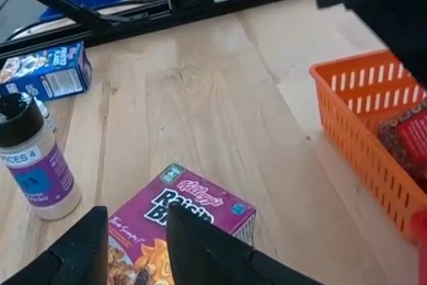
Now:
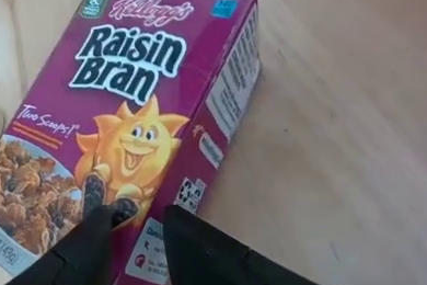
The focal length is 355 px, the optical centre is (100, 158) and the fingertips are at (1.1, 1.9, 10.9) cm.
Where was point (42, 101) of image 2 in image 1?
[125, 218]
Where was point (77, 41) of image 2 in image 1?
[154, 192]
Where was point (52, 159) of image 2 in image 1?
[123, 251]
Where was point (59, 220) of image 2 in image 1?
out of view
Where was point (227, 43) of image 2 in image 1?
[234, 227]
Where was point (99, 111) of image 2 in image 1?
[158, 236]
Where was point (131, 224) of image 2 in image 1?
out of view
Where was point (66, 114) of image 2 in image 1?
[138, 230]
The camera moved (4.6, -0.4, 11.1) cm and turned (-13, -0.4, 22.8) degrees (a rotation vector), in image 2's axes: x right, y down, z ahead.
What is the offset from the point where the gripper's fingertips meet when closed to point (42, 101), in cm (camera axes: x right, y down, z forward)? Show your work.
In image 1: (125, 218)
Lens distortion: small
With the camera's turn undone = (125, 218) rotated by (13, 0.4, -22.8) degrees = (133, 124)
Disparity in x = 133 - 42 = 91 px
Pixels from centre = 133 - 100 = 33 px
Depth = (focal length * move right - pixels from centre * move ahead) / disparity = (355 * 4.6 - 33 * 11.1) / 91 = (1633 - 366.3) / 91 = 1266.7 / 91 = 13.9 cm
Right of the camera = (x - centre x) * depth / focal length = (42 - 100) * 13.9 / 355 = -2.3 cm
Down from the camera = (y - centre y) * depth / focal length = (101 - 158) * 13.9 / 355 = -2.2 cm
Offset = (right, down, depth) - fingertips = (-2.3, -2.2, 13.9) - (1.1, 1.9, 10.9) = (-3.4, -4.1, 3.0) cm
Between the fingers? no
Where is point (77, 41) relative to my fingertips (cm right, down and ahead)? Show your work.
In image 1: (154, 192)
Lens distortion: small
With the camera's turn undone = (154, 192) rotated by (13, 0.4, -22.8) degrees = (150, 89)
Disparity in x = 150 - 77 = 73 px
Pixels from centre = 150 - 100 = 50 px
Depth = (focal length * move right - pixels from centre * move ahead) / disparity = (355 * 4.6 - 50 * 11.1) / 73 = (1633 - 555) / 73 = 1078 / 73 = 14.8 cm
Right of the camera = (x - centre x) * depth / focal length = (77 - 100) * 14.8 / 355 = -1.0 cm
Down from the camera = (y - centre y) * depth / focal length = (41 - 158) * 14.8 / 355 = -4.9 cm
Offset = (right, down, depth) - fingertips = (-1.0, -4.9, 14.8) - (1.1, 1.9, 10.9) = (-2.1, -6.8, 3.9) cm
Between the fingers? no
